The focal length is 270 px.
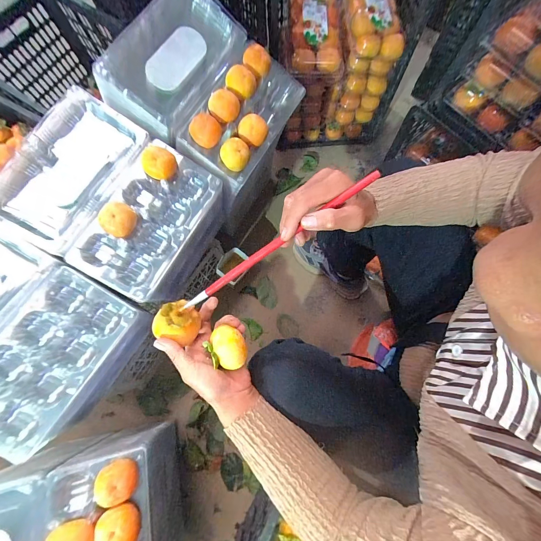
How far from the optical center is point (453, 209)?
1.176ft

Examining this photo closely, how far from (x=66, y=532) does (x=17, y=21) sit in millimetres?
1253

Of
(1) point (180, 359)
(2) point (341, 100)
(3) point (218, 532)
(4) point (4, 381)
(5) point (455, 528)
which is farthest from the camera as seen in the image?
(2) point (341, 100)

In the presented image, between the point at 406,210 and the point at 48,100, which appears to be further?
the point at 48,100

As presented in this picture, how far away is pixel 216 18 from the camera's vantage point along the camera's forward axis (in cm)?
50.0

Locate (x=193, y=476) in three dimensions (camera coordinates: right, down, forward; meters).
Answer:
(-0.201, 0.535, 0.711)

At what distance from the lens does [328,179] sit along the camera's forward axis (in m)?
0.273

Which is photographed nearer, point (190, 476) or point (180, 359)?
point (180, 359)

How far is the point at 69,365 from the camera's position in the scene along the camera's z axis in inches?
17.35

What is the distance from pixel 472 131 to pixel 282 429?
26.72 inches

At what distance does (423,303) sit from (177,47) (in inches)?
24.72

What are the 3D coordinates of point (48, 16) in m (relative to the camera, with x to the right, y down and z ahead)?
(-0.674, -0.773, 0.834)

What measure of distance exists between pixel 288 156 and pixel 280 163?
0.047 meters

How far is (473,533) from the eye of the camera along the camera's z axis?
18.0 cm

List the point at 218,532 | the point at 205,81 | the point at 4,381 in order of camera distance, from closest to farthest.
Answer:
1. the point at 4,381
2. the point at 205,81
3. the point at 218,532

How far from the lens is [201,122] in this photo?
0.466 m

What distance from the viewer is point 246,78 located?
0.494 meters

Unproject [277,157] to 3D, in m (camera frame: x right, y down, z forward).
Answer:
(0.025, -0.390, 0.947)

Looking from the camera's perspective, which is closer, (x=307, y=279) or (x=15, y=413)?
(x=15, y=413)

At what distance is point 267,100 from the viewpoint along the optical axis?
55.4 cm

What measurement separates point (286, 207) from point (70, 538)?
0.562 meters

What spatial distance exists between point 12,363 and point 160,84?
516 mm

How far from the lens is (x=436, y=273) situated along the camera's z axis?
1.499ft
